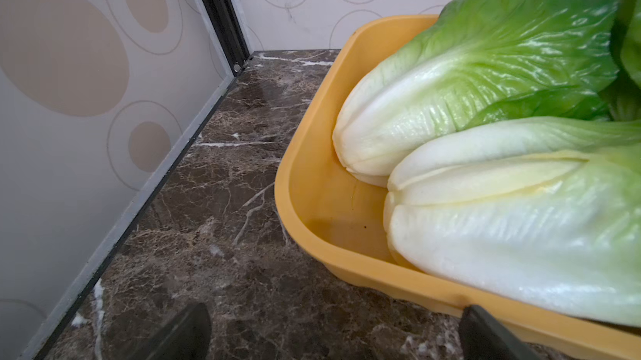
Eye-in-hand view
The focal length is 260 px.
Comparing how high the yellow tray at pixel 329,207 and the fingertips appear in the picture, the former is higher.
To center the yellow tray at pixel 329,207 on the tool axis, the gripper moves 0.003 meters left and 0.030 meters down.
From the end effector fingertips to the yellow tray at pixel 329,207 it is 0.117 meters.
